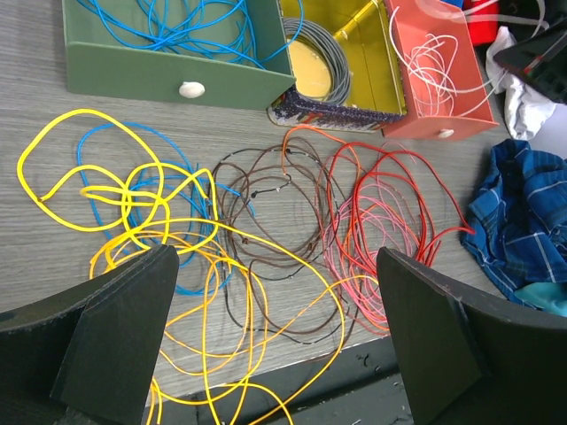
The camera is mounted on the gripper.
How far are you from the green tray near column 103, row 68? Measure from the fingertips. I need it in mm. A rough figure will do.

208

